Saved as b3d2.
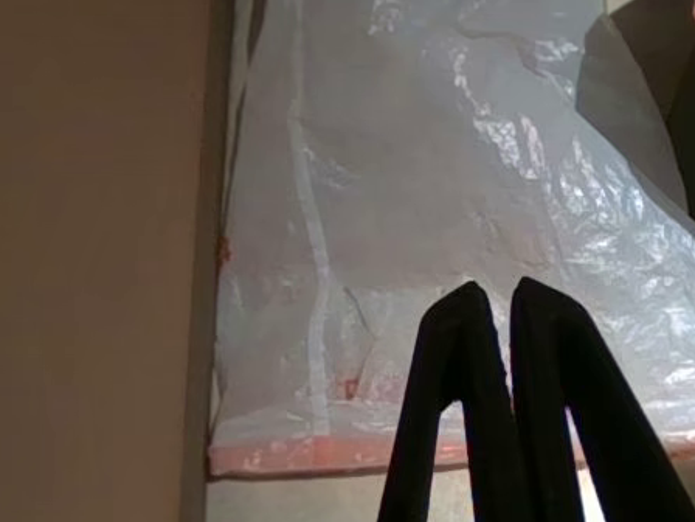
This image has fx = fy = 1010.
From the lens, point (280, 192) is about 0.714 m away.
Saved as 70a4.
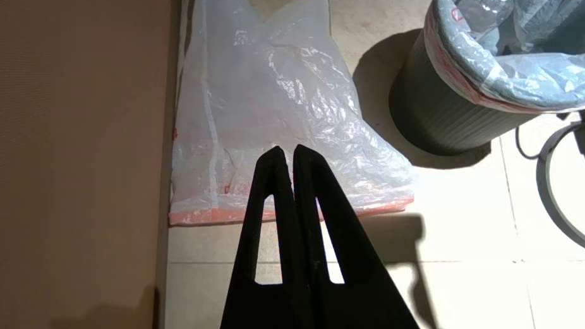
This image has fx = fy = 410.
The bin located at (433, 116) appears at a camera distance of 0.690 m.
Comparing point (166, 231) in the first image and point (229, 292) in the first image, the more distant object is point (229, 292) in the first image.
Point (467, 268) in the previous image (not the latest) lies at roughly 0.690 m from the camera.
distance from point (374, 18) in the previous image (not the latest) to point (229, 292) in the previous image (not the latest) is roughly 0.212 m
